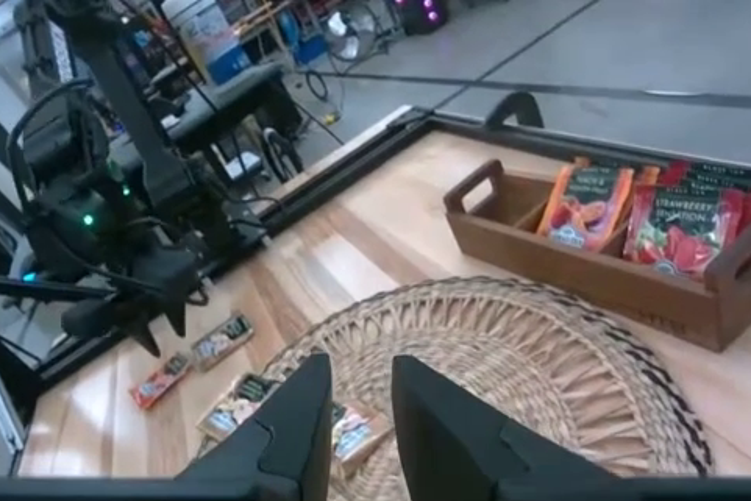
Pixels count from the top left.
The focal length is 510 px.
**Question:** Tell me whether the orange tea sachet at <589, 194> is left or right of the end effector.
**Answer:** right

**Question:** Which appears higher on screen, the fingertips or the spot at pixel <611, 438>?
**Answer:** the fingertips

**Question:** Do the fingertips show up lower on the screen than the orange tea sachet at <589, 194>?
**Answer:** yes

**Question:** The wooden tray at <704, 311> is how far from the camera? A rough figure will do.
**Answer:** 29 centimetres

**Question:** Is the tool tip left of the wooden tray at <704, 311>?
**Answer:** yes

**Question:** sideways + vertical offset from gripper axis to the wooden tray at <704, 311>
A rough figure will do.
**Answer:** right 22 centimetres, down 6 centimetres

